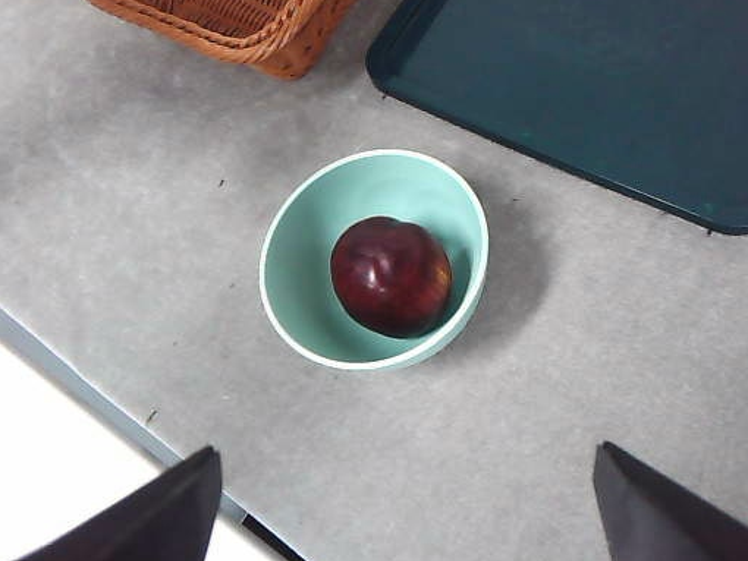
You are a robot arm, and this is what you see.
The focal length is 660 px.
Input: Relative to the dark tray at pixel [687, 82], tell me if the bowl at pixel [404, 185] is right or left in the image.
Output: left
Input: The bowl at pixel [404, 185] is the goal: which vertical direction on screen gets the dark tray at pixel [687, 82] there?
Output: down
Input: Would the gripper's fingertips stop short of the bowl at pixel [404, 185] on a forward move of 61cm? (Y/N)
Output: N
Input: gripper goes 40cm forward, fingertips short of the dark tray at pixel [687, 82]? (Y/N)
Output: N
